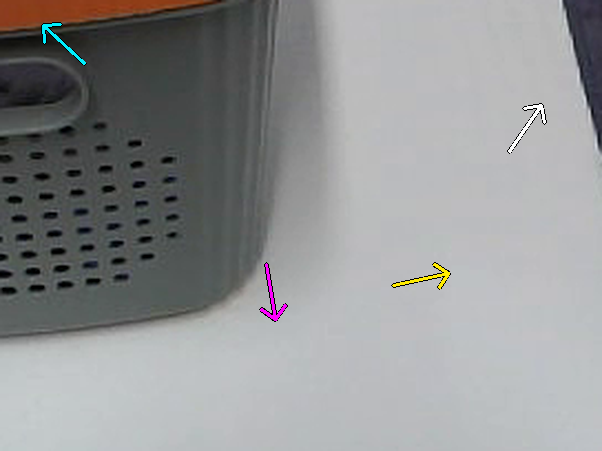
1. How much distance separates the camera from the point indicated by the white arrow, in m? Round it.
0.53 m
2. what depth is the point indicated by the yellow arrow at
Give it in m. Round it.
0.46 m
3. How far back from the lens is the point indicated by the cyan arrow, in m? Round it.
0.29 m
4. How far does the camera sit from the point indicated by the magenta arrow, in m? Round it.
0.44 m
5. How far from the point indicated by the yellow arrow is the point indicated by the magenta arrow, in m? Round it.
0.08 m
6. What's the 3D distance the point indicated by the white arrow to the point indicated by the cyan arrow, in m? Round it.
0.30 m
